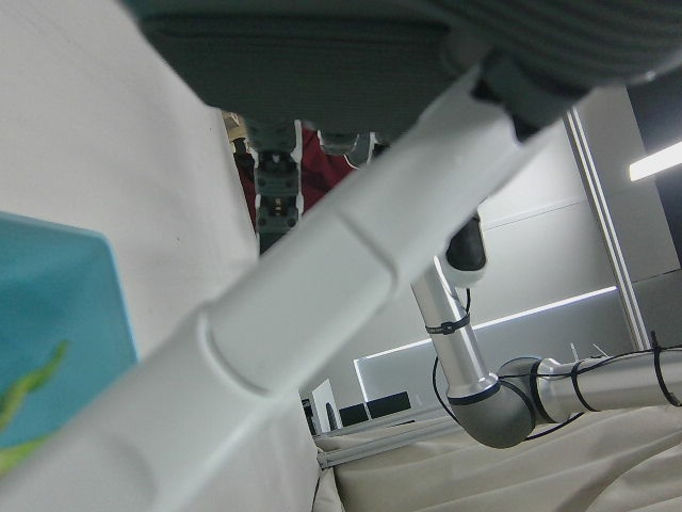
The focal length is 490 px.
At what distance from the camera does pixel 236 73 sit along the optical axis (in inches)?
3.52

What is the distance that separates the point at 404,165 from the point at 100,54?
681 millimetres

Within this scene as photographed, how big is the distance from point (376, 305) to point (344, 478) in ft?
4.19

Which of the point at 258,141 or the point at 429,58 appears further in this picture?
the point at 258,141

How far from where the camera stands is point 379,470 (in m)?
1.21

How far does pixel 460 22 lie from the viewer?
6.6 cm

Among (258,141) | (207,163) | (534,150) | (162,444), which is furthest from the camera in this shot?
(207,163)

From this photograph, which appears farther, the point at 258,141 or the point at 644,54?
the point at 258,141

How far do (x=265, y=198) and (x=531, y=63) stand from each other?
13.8cm

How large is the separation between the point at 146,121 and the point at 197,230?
0.19 meters

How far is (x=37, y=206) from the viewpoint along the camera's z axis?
1.342ft

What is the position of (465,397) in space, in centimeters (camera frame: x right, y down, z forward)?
(19.7, 23.1, 79.4)

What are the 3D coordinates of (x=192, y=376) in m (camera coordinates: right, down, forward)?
(-0.020, 0.016, 0.066)

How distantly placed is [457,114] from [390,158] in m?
0.01

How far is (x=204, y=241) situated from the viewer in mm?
839

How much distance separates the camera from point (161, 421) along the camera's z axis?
0.210 ft

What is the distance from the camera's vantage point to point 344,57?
8.3 cm

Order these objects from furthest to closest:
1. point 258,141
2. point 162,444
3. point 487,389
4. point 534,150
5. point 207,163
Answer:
1. point 207,163
2. point 487,389
3. point 258,141
4. point 534,150
5. point 162,444

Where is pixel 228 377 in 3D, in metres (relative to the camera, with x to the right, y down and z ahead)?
(-0.015, 0.017, 0.067)

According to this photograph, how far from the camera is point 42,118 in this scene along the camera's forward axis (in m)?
0.46

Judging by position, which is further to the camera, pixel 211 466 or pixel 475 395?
pixel 475 395

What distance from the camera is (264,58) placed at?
0.281 ft

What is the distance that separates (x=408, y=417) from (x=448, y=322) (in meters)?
0.77
